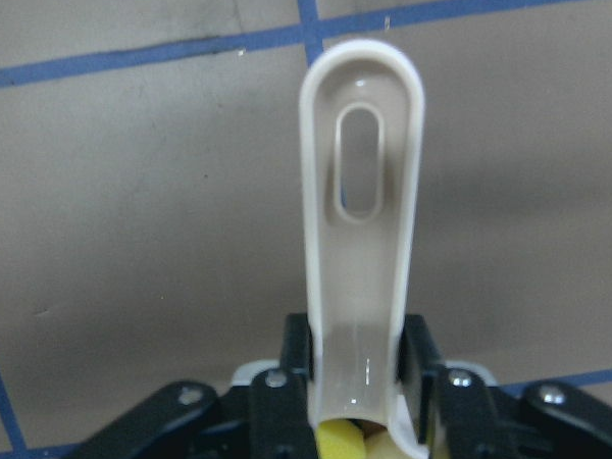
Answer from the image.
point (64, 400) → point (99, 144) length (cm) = 16.8
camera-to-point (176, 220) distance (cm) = 28.4
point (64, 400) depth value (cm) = 31.0
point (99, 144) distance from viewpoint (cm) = 27.6
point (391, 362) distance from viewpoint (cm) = 14.8
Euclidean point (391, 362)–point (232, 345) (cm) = 17.1
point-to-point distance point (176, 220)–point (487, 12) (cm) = 21.3
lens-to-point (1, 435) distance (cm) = 31.5
